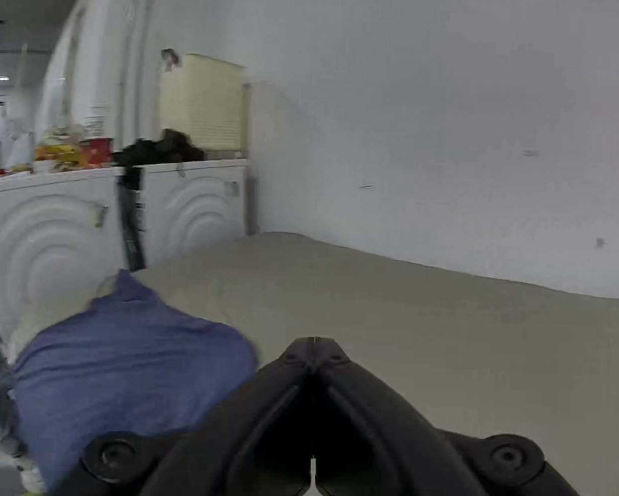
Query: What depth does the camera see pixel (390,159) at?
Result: 1082 mm
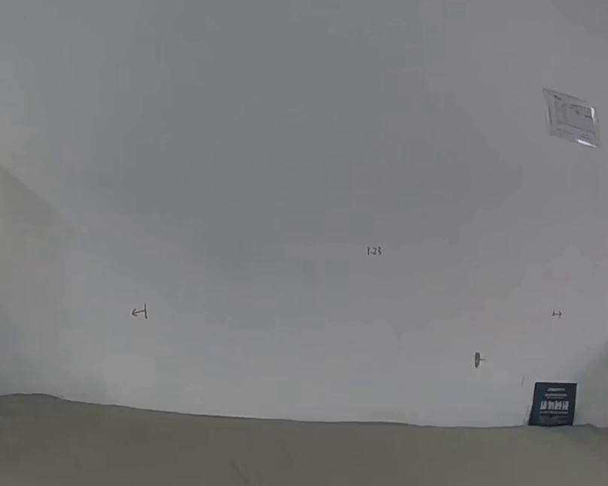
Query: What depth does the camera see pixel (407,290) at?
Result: 1173 mm
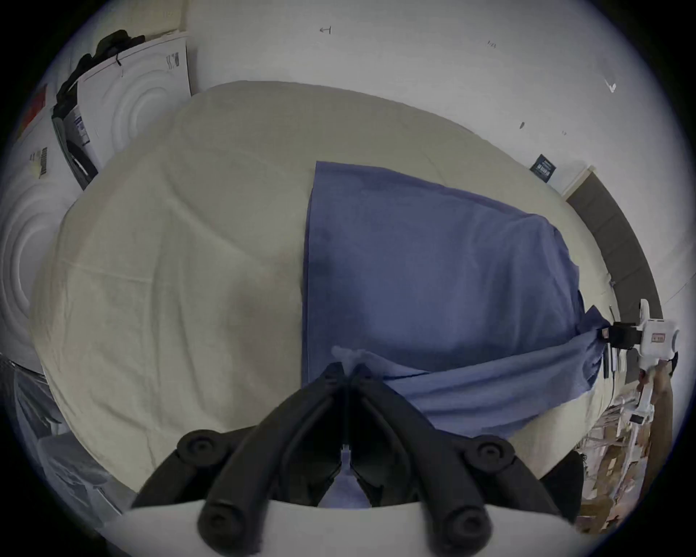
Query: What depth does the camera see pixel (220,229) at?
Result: 193 mm
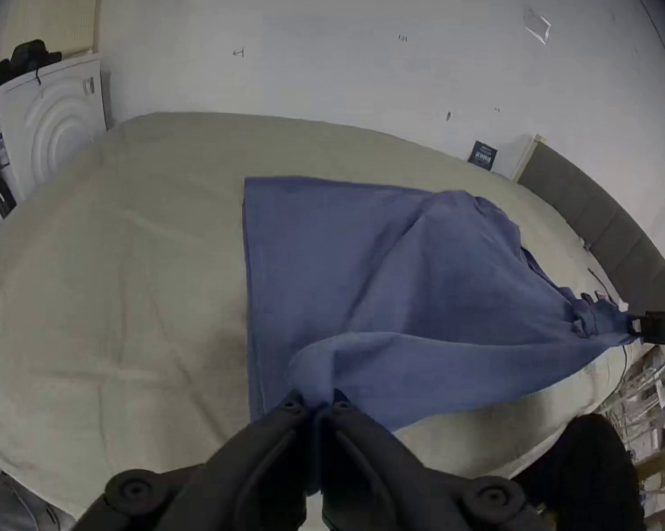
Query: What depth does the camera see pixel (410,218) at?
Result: 413 mm
